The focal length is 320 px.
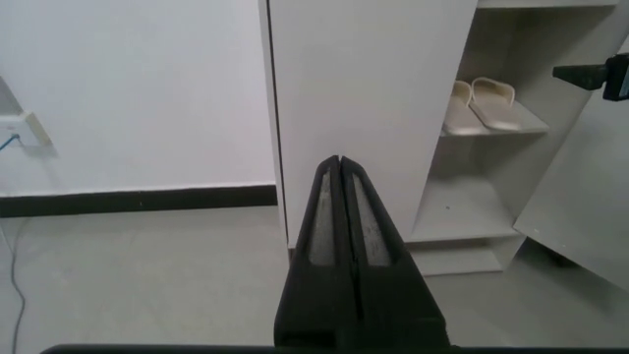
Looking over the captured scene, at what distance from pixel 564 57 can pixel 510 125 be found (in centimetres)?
11.6

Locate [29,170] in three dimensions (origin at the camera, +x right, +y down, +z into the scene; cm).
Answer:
(-58.5, -2.1, 66.6)

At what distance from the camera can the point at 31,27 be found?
512 millimetres

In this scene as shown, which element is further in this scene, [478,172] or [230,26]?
[478,172]

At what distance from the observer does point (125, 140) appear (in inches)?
25.09

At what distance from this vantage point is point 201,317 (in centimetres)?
57.5

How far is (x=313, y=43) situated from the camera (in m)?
0.33

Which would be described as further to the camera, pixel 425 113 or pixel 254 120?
pixel 254 120

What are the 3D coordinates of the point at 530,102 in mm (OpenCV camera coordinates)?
(357, -127, 516)

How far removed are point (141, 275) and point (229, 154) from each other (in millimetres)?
295

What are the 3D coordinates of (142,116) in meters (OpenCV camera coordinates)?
(-0.322, -0.122, 0.610)

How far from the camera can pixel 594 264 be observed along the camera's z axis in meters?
0.49

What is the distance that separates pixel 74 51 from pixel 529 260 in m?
0.95

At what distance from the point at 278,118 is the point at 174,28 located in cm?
29.5

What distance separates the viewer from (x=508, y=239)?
2.040 ft

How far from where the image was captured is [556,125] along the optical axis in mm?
458

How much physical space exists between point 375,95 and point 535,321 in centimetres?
53.9

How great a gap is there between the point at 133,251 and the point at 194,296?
0.18 m

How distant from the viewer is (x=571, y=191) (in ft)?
1.51

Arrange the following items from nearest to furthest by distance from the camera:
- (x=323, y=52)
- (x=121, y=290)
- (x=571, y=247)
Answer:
(x=323, y=52) → (x=571, y=247) → (x=121, y=290)

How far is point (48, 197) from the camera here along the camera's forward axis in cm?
69.8

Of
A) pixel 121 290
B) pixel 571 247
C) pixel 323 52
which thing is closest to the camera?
pixel 323 52
